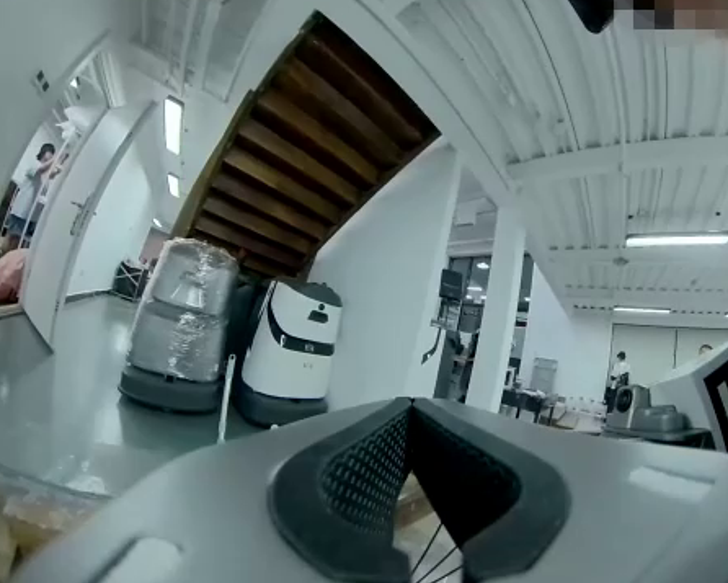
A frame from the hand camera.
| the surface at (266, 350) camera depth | 163.9 cm. |
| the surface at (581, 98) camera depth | 92.9 cm. |
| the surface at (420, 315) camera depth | 145.4 cm. |
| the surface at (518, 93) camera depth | 115.8 cm. |
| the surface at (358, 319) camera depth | 184.6 cm. |
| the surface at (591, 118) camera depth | 101.1 cm. |
